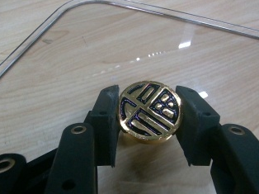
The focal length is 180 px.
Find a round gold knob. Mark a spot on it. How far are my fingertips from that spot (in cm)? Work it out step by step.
Where the fingertips would meet: at (145, 107), depth ≈ 11.4 cm
Round gold knob: at (150, 111), depth ≈ 9.1 cm
Forward = object depth - fingertip depth = 9.1 - 11.4 = -2.3 cm
Right of the fingertips ≈ 0.1 cm
Down from the fingertips ≈ 0.1 cm
Total distance = √(forward² + right² + down²) = √((-2.3)² + 0.1² + 0.1²) = 2.3 cm
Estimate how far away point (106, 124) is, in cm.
7.6
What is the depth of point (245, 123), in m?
0.12
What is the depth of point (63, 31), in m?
0.17
